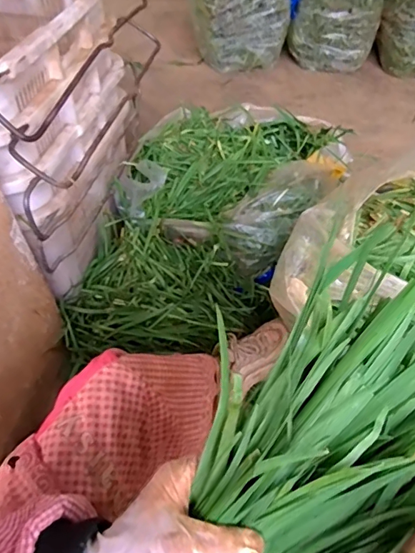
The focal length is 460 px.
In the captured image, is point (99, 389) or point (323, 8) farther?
point (323, 8)

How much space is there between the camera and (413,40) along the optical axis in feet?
4.66

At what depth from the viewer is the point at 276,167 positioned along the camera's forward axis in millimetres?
971

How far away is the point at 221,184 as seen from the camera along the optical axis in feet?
3.29

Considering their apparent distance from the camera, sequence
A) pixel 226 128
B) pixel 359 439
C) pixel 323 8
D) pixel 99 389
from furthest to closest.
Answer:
pixel 323 8, pixel 226 128, pixel 99 389, pixel 359 439

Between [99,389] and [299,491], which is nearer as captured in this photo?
[299,491]

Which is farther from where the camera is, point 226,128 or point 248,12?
point 248,12

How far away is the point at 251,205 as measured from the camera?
94.6 cm

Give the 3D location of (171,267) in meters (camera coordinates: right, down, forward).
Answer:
(-0.072, -0.020, 0.946)

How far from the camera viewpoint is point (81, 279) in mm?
960

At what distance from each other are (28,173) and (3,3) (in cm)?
43.4

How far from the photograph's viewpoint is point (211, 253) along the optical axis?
898 millimetres

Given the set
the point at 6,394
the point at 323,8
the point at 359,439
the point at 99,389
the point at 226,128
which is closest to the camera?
the point at 359,439

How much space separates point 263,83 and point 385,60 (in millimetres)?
426

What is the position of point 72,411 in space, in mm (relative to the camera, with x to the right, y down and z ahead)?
(-138, 139, 495)

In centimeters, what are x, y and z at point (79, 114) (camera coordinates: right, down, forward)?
(-21.9, -28.1, 80.1)

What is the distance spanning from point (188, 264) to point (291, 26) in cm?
105.3

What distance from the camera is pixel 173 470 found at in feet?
1.04

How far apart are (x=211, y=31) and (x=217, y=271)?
3.195 ft

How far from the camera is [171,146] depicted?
41.31 inches

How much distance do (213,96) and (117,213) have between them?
78.3cm

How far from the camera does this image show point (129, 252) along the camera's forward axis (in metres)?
0.95

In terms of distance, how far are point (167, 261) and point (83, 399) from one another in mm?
479
